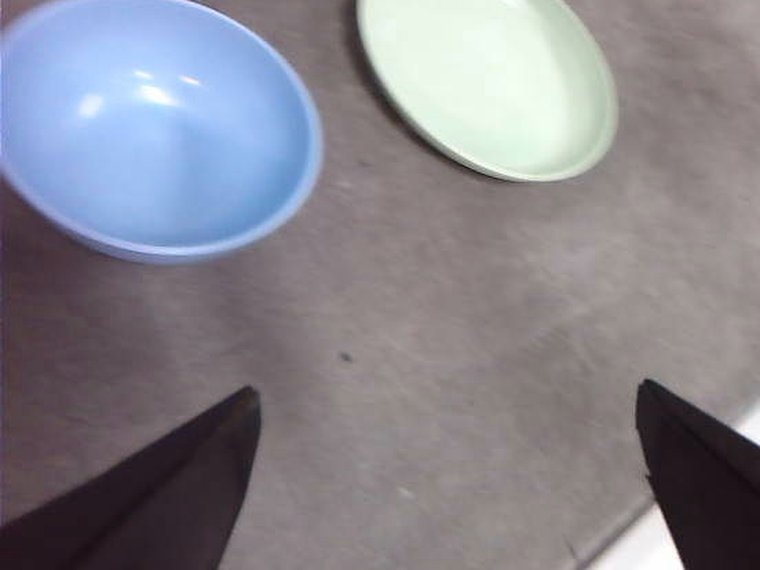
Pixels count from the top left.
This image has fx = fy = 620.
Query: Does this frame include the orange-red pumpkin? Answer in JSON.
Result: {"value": false}
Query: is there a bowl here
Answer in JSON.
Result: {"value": true}
